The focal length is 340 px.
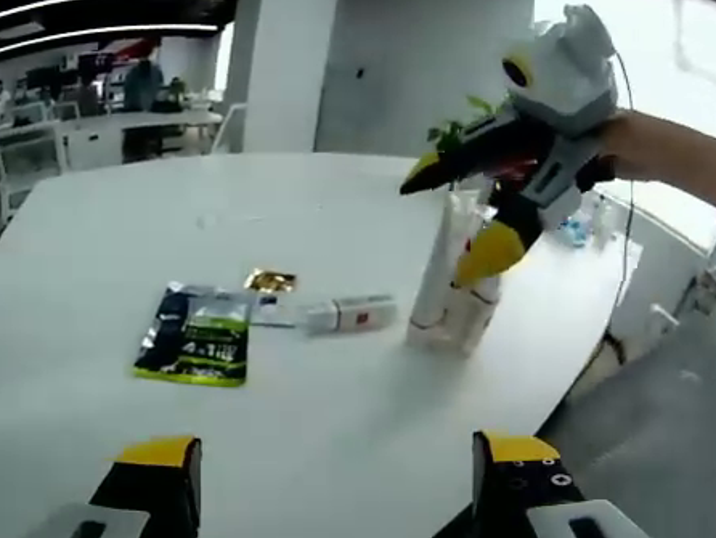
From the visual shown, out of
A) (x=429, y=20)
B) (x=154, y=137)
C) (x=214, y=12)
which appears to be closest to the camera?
(x=429, y=20)

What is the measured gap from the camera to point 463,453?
0.877ft

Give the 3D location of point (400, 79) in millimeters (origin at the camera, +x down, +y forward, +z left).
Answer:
(-1817, 2888, -432)

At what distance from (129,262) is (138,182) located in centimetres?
45.8

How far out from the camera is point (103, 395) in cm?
23.3

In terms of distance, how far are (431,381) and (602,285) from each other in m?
0.672

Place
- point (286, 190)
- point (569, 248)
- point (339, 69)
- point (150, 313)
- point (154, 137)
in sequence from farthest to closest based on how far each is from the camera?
point (339, 69), point (154, 137), point (569, 248), point (286, 190), point (150, 313)

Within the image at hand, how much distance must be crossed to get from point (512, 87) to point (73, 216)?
777 millimetres

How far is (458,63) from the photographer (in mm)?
2434

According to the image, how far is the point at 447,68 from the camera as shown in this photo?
8.262 feet

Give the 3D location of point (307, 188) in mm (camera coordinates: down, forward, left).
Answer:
(-210, 864, 130)

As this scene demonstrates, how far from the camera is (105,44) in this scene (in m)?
3.234

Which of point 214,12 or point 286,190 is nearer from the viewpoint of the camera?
point 286,190

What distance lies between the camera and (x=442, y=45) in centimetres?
247.9

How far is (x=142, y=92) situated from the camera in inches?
109.65

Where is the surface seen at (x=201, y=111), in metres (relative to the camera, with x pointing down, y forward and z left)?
(-1.419, 2.561, 1.365)

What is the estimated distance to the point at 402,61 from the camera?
2.816 meters

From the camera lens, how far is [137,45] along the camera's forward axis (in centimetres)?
363.0

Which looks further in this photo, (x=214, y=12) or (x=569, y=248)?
(x=214, y=12)

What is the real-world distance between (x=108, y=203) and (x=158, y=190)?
0.444 ft

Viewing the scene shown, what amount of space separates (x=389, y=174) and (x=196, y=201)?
0.717m

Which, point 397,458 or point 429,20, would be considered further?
point 429,20

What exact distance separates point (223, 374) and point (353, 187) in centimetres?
74.4
